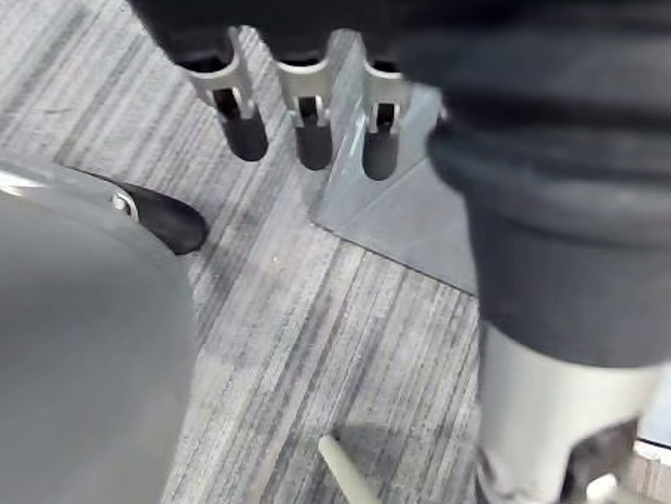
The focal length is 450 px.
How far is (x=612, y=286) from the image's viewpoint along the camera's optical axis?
0.066m

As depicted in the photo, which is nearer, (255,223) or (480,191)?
(480,191)

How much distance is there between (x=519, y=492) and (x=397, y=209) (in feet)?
1.028

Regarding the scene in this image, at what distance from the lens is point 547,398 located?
92mm

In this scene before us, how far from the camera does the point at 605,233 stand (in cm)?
6.0

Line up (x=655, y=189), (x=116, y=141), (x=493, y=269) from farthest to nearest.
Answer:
(x=116, y=141)
(x=493, y=269)
(x=655, y=189)

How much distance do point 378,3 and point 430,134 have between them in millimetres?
21

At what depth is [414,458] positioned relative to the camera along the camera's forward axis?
0.590 meters

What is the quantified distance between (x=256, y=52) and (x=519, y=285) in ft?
2.067

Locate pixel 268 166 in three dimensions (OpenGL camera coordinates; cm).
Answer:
(-8.9, 11.4, -60.4)

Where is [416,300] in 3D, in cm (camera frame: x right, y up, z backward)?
(11.4, -6.8, -62.2)

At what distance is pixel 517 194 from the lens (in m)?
0.064

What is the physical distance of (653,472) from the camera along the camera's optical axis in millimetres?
671

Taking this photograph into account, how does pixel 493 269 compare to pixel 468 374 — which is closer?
pixel 493 269

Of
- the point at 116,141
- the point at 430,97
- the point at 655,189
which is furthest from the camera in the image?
the point at 116,141

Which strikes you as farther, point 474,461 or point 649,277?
point 474,461

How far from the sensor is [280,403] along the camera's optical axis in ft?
1.863

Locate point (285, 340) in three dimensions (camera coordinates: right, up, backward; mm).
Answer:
(-64, -112, -579)

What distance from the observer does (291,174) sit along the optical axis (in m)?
0.610

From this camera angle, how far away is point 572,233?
0.062 m

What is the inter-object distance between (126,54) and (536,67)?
2.122ft

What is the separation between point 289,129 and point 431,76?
580 millimetres

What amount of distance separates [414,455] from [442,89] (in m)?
0.610
